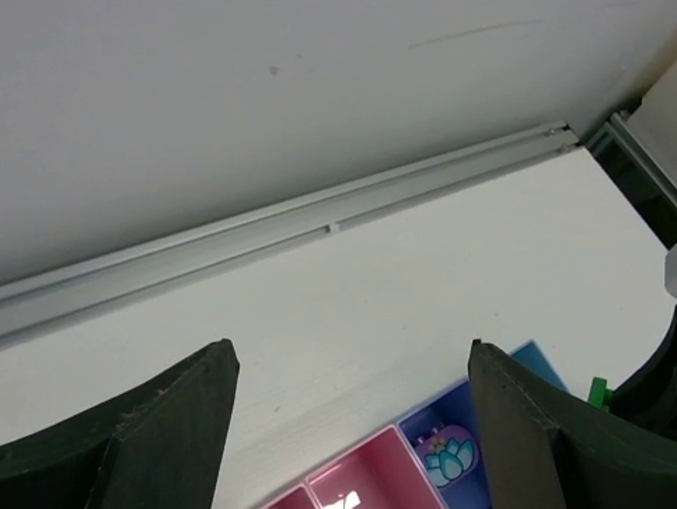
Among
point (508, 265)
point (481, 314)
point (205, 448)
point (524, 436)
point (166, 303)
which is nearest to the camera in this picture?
point (524, 436)

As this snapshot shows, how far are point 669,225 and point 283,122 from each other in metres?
0.70

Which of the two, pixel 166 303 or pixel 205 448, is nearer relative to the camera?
pixel 205 448

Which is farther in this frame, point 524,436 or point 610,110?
point 610,110

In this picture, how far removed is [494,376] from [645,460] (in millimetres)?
55

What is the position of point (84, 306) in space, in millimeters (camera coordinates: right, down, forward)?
(-197, 41, 439)

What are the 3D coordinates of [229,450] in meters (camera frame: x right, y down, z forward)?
(-0.081, 0.146, 0.406)

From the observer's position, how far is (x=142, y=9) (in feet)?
1.06

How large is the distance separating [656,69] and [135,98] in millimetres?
787

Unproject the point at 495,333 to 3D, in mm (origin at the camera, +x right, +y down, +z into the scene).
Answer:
(154, 77, 525)

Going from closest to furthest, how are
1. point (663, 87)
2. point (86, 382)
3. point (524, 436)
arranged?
point (524, 436) → point (86, 382) → point (663, 87)

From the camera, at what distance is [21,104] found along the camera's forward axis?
13.15 inches

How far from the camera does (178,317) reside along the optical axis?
0.45 m

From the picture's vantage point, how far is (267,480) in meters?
0.40

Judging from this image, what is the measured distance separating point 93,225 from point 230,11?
0.676ft

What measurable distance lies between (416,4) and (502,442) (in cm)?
40.0

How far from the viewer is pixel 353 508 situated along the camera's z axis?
40.3cm

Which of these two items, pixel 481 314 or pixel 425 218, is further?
pixel 425 218

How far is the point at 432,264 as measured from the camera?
54.8 centimetres

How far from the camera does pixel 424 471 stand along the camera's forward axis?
363 millimetres

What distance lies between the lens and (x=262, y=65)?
40.4 centimetres

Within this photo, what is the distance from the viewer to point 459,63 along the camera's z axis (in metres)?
0.53

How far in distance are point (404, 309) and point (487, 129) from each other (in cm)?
29.9
